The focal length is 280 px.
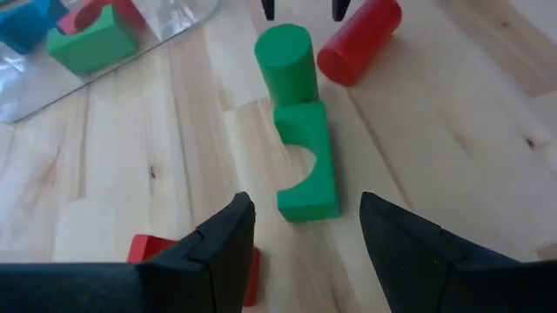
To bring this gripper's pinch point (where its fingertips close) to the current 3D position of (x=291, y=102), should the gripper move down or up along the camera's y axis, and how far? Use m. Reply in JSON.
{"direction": "up", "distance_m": 0.052}

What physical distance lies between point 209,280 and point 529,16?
0.846ft

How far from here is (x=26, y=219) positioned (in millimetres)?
200

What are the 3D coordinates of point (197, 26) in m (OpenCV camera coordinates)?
(-0.077, -0.122, 0.258)

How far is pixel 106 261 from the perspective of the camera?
0.17 m

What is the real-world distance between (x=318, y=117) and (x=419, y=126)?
0.07m

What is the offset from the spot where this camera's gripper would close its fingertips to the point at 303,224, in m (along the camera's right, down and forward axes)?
(0.002, 0.018, 0.050)

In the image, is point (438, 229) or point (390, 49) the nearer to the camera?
point (438, 229)

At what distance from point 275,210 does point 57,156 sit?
0.18 metres

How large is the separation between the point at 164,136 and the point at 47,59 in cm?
18.7

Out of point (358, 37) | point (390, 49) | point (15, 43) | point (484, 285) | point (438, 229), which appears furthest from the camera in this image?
point (15, 43)

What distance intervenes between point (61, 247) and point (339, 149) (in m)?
0.19

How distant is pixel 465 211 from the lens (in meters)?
0.15

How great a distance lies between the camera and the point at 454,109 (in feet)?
0.56

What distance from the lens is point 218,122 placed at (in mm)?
204

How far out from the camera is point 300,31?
0.14m

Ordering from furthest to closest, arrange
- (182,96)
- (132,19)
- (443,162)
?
(132,19) → (182,96) → (443,162)

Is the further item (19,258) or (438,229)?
(19,258)

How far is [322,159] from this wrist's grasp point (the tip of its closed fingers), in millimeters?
41

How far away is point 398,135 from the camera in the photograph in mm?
172

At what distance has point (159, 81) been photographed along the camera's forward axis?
9.27 inches

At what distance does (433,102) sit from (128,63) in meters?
0.25

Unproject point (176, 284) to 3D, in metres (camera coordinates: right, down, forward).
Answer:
(-0.016, 0.020, 0.044)

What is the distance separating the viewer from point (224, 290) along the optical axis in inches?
2.69

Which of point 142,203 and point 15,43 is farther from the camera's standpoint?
point 15,43

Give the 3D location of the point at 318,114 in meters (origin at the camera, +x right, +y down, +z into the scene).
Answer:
(0.020, -0.025, 0.156)

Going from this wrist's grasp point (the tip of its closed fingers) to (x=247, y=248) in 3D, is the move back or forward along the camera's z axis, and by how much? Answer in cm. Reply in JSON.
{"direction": "back", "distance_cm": 2.1}
